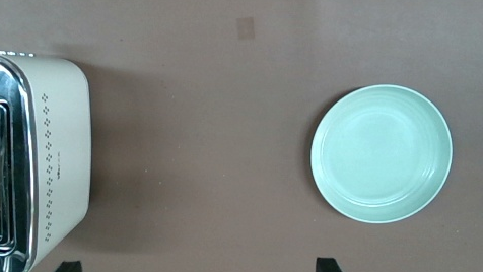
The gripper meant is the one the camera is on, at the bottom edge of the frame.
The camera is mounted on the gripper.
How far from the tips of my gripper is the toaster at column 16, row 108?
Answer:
30.9 cm
